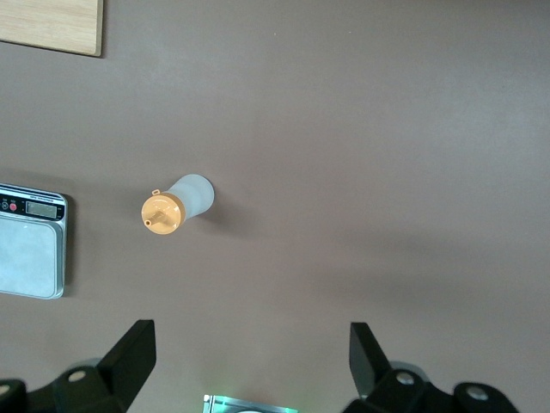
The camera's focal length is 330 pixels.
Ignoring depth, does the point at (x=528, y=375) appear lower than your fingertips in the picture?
yes

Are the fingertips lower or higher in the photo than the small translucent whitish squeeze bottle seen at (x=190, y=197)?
lower

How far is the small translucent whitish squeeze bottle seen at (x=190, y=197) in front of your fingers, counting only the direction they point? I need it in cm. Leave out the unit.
33.1

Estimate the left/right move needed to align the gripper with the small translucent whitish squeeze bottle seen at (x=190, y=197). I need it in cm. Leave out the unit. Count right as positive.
-11.3

